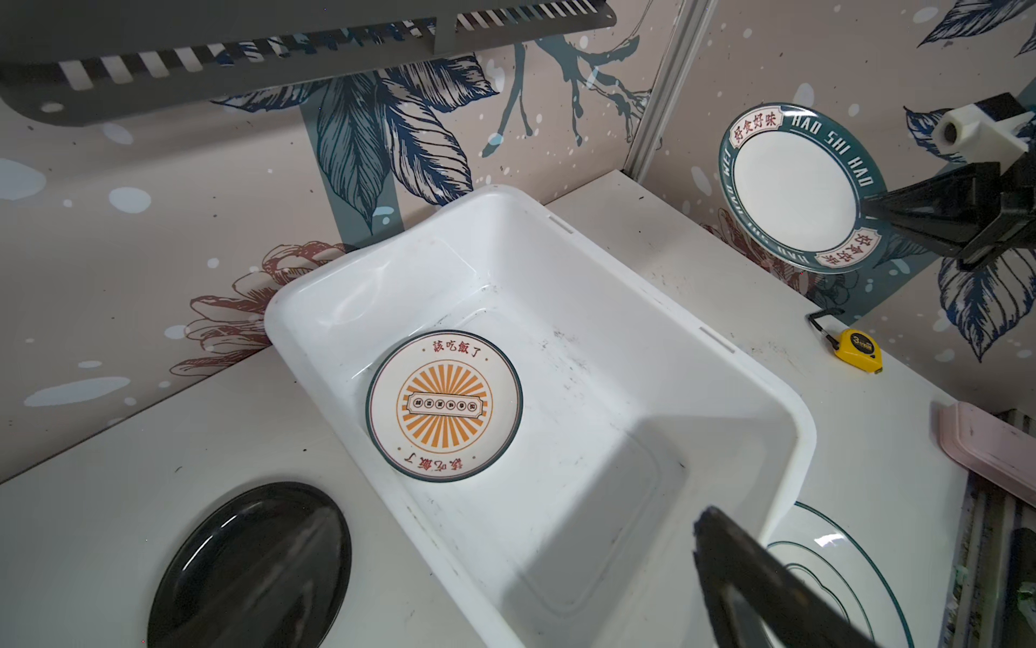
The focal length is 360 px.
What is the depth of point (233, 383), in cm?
42.6
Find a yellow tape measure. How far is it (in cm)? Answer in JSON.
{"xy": [858, 349], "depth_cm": 55.1}
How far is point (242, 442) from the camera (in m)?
0.39
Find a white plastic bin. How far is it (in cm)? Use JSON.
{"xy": [663, 428], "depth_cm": 44.6}
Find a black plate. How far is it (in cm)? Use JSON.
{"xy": [253, 586], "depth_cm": 6.8}
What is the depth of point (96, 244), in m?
0.30
